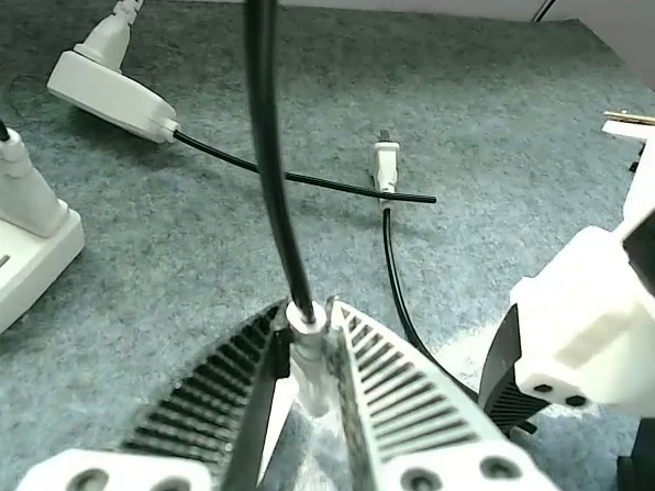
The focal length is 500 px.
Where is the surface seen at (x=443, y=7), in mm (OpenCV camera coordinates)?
(105, -215, 450)

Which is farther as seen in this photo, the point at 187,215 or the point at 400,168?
the point at 400,168

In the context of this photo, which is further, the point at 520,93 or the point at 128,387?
the point at 520,93

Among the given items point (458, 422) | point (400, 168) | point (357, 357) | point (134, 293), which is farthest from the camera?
point (400, 168)

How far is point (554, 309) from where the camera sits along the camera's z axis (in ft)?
0.469

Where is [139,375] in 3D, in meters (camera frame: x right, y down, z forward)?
(-0.064, 0.044, 0.170)

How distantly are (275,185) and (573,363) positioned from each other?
0.331 feet

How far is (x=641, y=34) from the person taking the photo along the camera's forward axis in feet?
2.123

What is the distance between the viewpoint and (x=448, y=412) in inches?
3.49

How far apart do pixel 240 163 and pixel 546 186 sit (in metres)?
0.203

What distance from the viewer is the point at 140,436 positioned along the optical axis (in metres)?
0.083

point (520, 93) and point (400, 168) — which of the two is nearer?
point (400, 168)

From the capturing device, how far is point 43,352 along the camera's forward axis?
0.165 m

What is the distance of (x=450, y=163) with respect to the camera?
307 millimetres

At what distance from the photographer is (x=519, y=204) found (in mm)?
300

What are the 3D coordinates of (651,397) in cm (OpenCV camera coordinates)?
(8.4, 3.9, 12.9)

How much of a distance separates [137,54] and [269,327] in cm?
22.7

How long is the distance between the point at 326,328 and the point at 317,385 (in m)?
0.020

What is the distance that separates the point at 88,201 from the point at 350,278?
117mm

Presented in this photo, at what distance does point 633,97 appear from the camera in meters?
0.464

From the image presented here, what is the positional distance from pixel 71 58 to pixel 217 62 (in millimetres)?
100

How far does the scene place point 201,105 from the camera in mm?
270

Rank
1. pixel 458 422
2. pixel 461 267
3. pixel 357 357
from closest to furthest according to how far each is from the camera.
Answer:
pixel 458 422 < pixel 357 357 < pixel 461 267
